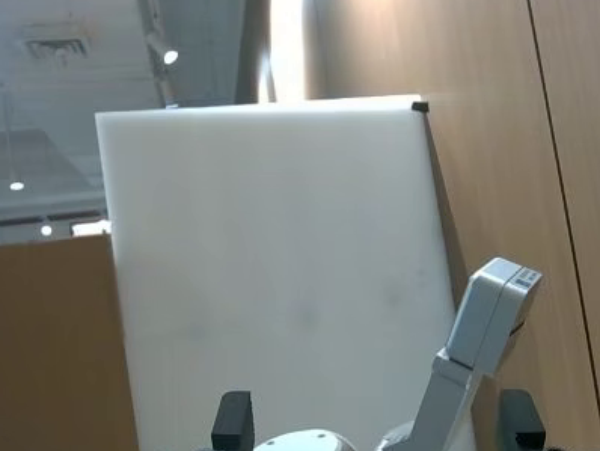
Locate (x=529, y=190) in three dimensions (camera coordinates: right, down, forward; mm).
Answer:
(285, -43, 724)

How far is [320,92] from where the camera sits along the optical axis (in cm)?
181.4

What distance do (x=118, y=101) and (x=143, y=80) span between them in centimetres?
26.7

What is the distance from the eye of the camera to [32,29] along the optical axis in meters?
3.28

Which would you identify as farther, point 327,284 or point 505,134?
point 327,284

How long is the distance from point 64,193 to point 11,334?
3.53 meters

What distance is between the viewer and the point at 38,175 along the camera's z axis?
4145 mm

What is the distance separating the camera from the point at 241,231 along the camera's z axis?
93.6 cm

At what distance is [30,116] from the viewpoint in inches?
156.48

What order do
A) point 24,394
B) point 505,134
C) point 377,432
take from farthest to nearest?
point 377,432
point 24,394
point 505,134

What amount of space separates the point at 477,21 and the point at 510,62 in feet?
0.35

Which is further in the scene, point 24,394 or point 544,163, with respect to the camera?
point 24,394

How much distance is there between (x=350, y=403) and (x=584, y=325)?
0.41 meters

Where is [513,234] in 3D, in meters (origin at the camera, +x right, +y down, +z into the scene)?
(0.285, 0.012, 0.776)

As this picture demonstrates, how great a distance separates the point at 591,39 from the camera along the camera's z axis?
58.6 cm

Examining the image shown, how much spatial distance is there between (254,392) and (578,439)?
1.521 feet

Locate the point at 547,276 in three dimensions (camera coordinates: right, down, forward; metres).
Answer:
(0.303, 0.062, 0.702)

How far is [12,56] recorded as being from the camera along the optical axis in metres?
3.43

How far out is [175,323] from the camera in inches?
35.19

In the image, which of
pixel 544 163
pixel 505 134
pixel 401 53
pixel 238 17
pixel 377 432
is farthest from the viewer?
pixel 238 17

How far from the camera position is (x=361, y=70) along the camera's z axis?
54.14 inches

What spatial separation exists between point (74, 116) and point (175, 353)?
3.58m

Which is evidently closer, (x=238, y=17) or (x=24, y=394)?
(x=24, y=394)
